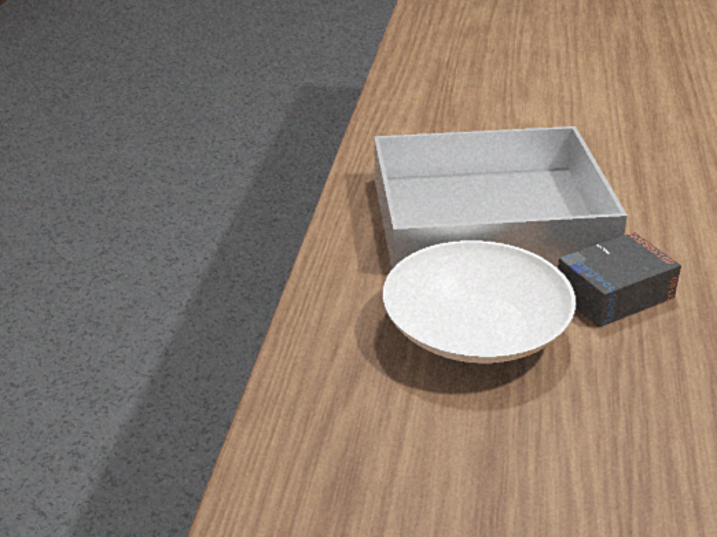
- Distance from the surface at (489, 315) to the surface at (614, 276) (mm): 125
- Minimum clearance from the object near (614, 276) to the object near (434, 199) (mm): 7
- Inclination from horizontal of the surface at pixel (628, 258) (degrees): 0
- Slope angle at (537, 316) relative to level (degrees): 33
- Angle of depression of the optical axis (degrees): 35
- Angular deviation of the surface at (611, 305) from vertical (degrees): 0
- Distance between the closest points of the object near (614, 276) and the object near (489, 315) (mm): 17
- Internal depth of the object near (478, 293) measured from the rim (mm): 36
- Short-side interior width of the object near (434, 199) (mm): 190
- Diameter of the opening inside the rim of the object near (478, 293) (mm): 172
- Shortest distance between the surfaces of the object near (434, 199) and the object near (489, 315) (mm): 8
